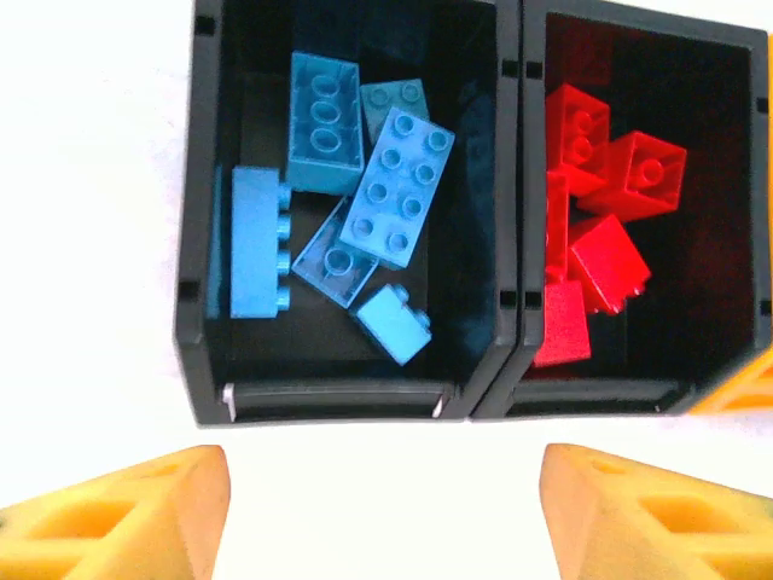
The estimate for the length of the blue studded plastic brick at (362, 218) is 7 centimetres.
Measured from the camera, the blue studded plastic brick at (362, 218) is 20 centimetres away.
The span of the blue studded plastic brick at (362, 218) from edge to edge is 3 centimetres.
